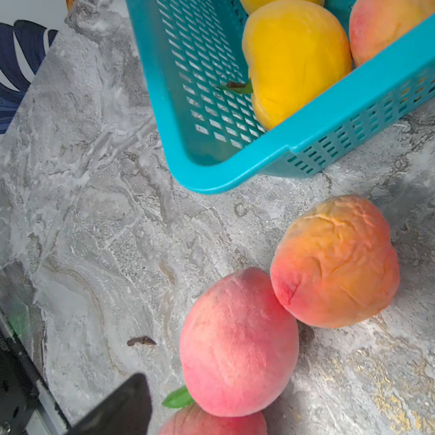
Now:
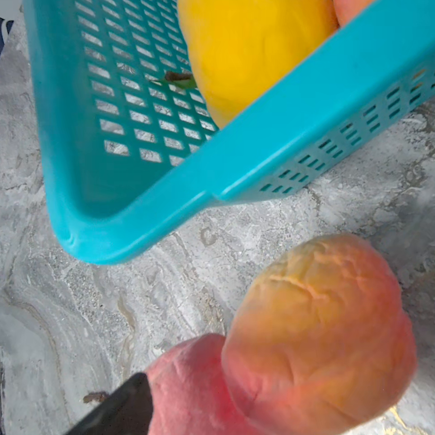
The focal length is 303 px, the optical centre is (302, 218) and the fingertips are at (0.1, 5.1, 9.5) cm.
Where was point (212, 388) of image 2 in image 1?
[261, 294]
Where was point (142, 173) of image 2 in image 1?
[217, 147]
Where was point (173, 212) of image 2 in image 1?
[262, 161]
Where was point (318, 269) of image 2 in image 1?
[338, 209]
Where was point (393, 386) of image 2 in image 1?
[383, 285]
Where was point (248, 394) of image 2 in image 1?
[291, 286]
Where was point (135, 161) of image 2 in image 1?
[212, 139]
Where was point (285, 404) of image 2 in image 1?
[315, 291]
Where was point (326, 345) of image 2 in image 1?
[344, 252]
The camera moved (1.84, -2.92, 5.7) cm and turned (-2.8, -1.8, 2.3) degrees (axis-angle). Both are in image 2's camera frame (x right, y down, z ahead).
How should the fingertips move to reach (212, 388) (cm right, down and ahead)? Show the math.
In image 1: (261, 294)
Lens distortion: small
Corrected for the turn = (261, 294) rotated by (2.8, 1.8, -2.3) degrees = (274, 280)
Parallax in y = 280 − 388 = -108 px
Pixels from centre = 280 − 218 = 62 px
Depth = (focal length × move down − pixels from centre × move ahead) / parallax = (303 × (-2.92) − 62 × 5.7) / (-108) = (-884.76 − 353.4) / (-108) = -1238.16 / (-108) = 11.5 cm
Right of the camera ≈ -3.4 cm
Down from the camera ≈ 6.1 cm
Offset = (right, down, depth) − fingertips = (-3.4, 6.1, 11.5) − (0.1, 5.1, 9.5) = (-3.5, 1.0, 2.0) cm
Between the fingers? maybe
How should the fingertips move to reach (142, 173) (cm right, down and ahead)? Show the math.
In image 1: (217, 147)
Lens distortion: small
Corrected for the turn = (217, 147) rotated by (2.8, 1.8, -2.3) degrees = (223, 135)
Parallax in x = 223 − 142 = 81 px
Pixels from centre = 223 − 302 = -79 px
Depth = (focal length × move right − pixels from centre × move ahead) / parallax = (303 × 1.84 − (-79) × 5.7) / 81 = (557.52 − (-450.3)) / 81 = 1007.82 / 81 = 12.4 cm
Right of the camera ≈ -6.5 cm
Down from the camera ≈ -1.7 cm
Offset = (right, down, depth) − fingertips = (-6.5, -1.7, 12.4) − (0.1, 5.1, 9.5) = (-6.6, -6.8, 2.9) cm
Between the fingers? no
